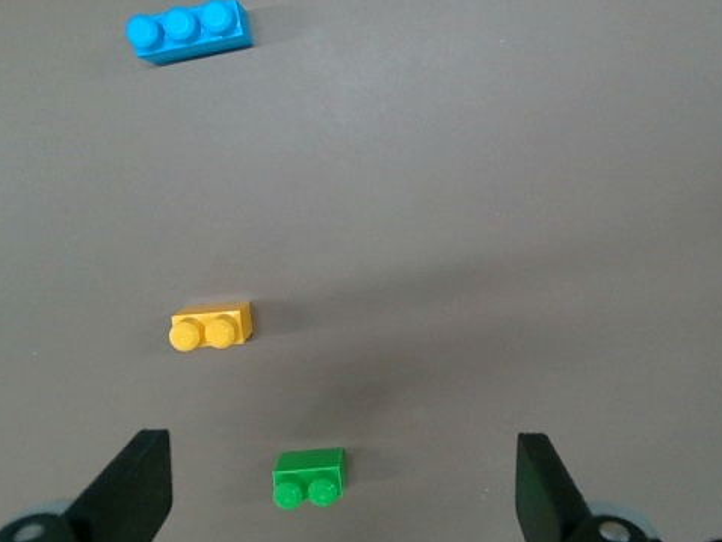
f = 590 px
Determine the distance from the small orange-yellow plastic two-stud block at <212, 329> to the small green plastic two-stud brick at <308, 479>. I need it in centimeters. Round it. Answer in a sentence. Taking depth into account, the small orange-yellow plastic two-stud block at <212, 329> and the small green plastic two-stud brick at <308, 479> are 16 centimeters apart.
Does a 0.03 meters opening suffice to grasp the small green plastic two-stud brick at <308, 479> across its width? No.
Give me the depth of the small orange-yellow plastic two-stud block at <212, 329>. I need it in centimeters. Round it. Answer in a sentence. The distance from the camera to the small orange-yellow plastic two-stud block at <212, 329> is 51 centimeters.
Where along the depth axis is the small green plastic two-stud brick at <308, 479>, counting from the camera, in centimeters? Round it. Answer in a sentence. The range from the camera to the small green plastic two-stud brick at <308, 479> is 53 centimeters.
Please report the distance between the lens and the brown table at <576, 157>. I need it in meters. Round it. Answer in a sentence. The brown table at <576, 157> has a depth from the camera of 0.54 meters.
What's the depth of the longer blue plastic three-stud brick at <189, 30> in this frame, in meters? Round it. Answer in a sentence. Looking through the camera, the longer blue plastic three-stud brick at <189, 30> is about 0.48 meters away.
